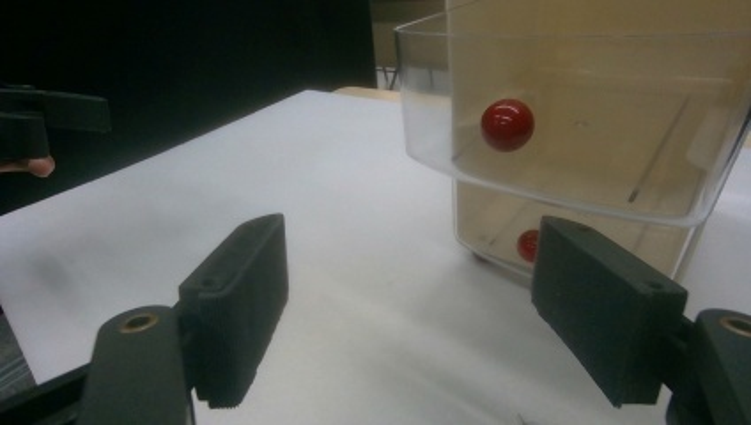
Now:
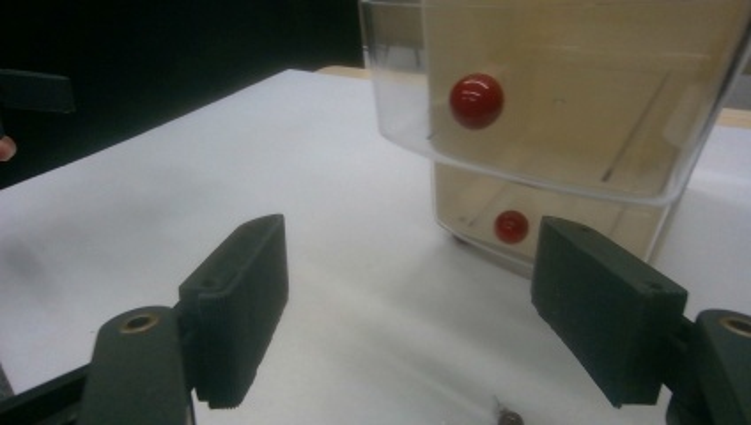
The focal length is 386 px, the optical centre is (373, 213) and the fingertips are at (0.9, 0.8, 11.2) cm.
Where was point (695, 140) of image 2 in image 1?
[722, 164]
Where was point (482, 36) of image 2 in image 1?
[509, 62]
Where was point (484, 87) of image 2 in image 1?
[515, 112]
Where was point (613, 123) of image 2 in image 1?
[639, 146]
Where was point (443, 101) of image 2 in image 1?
[469, 124]
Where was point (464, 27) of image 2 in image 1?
[490, 54]
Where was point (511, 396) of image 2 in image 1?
[535, 414]
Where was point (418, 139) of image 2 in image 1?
[444, 159]
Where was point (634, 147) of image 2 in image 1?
[658, 169]
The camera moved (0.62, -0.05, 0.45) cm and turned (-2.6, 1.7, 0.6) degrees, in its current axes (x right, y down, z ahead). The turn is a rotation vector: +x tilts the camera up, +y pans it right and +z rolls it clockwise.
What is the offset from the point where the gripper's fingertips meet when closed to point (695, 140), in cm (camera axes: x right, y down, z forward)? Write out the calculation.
Match in image 1: (722, 164)
Lens distortion: small
With the camera's turn undone = (722, 164) rotated by (2.6, -1.7, -0.6) degrees = (703, 144)
Shift in x = 703 − 695 = 8 px, too small to triangulate
Depth by eye ≈ 10.8 cm
Right of the camera = (x − centre x) × depth / focal length = (695 − 373) × 10.8 / 386 = 9.0 cm
Down from the camera = (y − centre y) × depth / focal length = (140 − 213) × 10.8 / 386 = -2.0 cm
From the fingertips = (right, down, depth) − fingertips = (9.0, -2.0, 10.8) − (0.9, 0.8, 11.2) = (8.1, -2.8, -0.4) cm
Between the fingers? no
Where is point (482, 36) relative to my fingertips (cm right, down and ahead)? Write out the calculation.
Match in image 1: (509, 62)
Lens distortion: small
With the camera's turn undone = (509, 62) rotated by (2.6, -1.7, -0.6) degrees = (497, 42)
Shift in x = 497 − 482 = 15 px
Pixels from centre = 497 − 373 = 124 px
Depth = (focal length × move right − pixels from centre × move ahead) / shift = (386 × 0.62 − 124 × 0.45) / 15 = (239.32 − 55.8) / 15 = 183.52 / 15 = 12.2 cm
Right of the camera = (x − centre x) × depth / focal length = (482 − 373) × 12.2 / 386 = 3.4 cm
Down from the camera = (y − centre y) × depth / focal length = (36 − 213) × 12.2 / 386 = -5.6 cm
From the fingertips = (right, down, depth) − fingertips = (3.4, -5.6, 12.2) − (0.9, 0.8, 11.2) = (2.5, -6.4, 1.0) cm
Between the fingers? no
